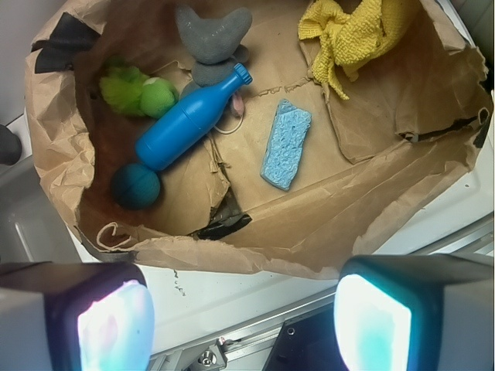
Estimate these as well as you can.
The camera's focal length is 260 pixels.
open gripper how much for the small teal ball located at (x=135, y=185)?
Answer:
0.040 m
